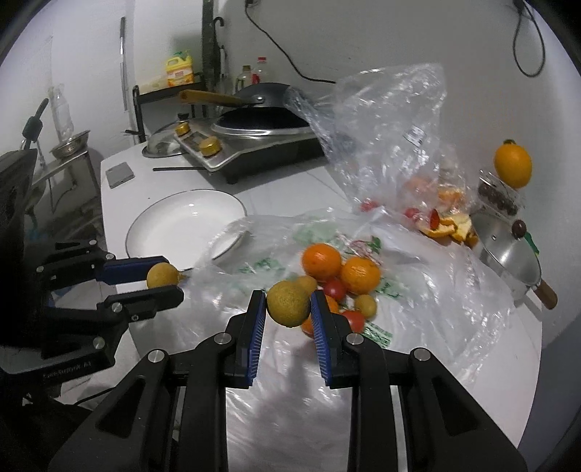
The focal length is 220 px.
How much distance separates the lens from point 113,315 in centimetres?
9.2

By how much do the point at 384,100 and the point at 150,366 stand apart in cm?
38.2

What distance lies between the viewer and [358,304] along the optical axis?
21.1cm

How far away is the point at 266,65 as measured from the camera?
665 millimetres

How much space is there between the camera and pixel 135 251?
253 mm

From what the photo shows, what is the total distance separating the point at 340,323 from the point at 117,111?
1685 mm

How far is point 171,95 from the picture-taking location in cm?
82.1

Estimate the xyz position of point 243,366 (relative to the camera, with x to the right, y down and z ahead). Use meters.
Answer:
(-0.015, 0.045, 0.067)

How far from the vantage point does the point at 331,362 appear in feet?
0.227

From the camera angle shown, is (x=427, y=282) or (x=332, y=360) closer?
(x=332, y=360)

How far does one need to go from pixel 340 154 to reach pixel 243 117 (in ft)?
0.839

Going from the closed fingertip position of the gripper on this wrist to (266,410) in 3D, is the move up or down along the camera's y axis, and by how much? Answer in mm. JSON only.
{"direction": "down", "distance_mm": 108}

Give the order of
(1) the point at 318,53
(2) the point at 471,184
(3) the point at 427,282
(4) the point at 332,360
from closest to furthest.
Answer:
(4) the point at 332,360
(3) the point at 427,282
(2) the point at 471,184
(1) the point at 318,53

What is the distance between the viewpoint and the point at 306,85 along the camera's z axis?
650 millimetres

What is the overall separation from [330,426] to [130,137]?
1686 millimetres

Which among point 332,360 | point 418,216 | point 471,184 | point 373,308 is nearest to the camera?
point 332,360

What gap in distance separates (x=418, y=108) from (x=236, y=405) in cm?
43.2

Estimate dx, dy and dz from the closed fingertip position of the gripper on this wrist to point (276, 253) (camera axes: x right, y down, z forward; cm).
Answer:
(-1.4, -1.7, 14.0)

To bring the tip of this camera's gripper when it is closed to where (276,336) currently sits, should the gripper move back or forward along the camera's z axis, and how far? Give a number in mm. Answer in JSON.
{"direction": "forward", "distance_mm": 73}

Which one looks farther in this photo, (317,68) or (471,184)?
(317,68)

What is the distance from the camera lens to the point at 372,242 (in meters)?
0.257

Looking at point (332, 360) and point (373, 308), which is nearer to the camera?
point (332, 360)

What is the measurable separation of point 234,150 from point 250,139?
0.187 ft

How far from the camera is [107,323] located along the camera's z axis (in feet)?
0.282

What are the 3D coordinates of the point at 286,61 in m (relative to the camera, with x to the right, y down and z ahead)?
(-0.002, -0.657, 0.647)

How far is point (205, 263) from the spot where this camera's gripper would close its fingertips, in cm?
11.1

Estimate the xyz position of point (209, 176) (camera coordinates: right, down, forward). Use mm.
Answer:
(-167, -132, 450)
